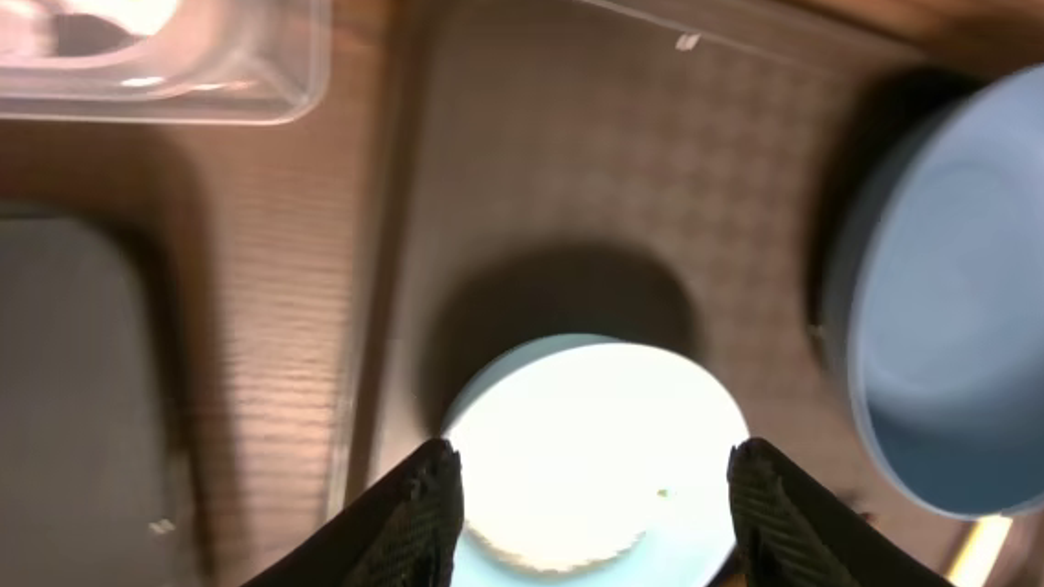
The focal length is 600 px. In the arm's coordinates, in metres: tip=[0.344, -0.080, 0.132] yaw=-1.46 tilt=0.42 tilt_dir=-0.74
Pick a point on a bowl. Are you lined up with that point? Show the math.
Bowl: pixel (1000, 283)
Going straight down, the gripper lands at: (470, 283)
Error right in the picture ≈ 0.273 m
Error up in the picture ≈ -0.014 m
Picture right, in the arm's axes = (cos(yaw), sin(yaw)) = (cos(-1.46), sin(-1.46)) = (0.111, -0.994)
Picture up, in the arm's axes = (-sin(yaw), cos(yaw)) = (0.994, 0.111)
Move = error right × picture right + error up × picture up = 0.273 × (0.111, -0.994) + (-0.014) × (0.994, 0.111) = (0.016, -0.273) m
Goal = tip + move = (0.344, -0.080) + (0.016, -0.273) = (0.360, -0.353) m
Distance to move = √(0.016² + (-0.273)²) = 0.273 m
Lined up (within 0.02 m)? 0.273 ≥ 0.02, so no
